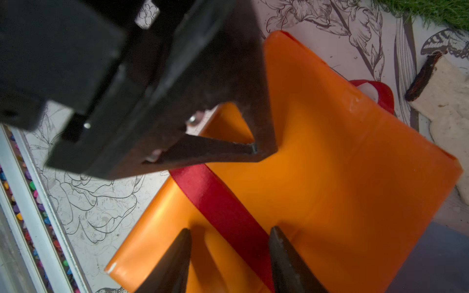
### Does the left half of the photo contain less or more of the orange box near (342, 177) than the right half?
less

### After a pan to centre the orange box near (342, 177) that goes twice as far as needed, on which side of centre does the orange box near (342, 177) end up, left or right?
left

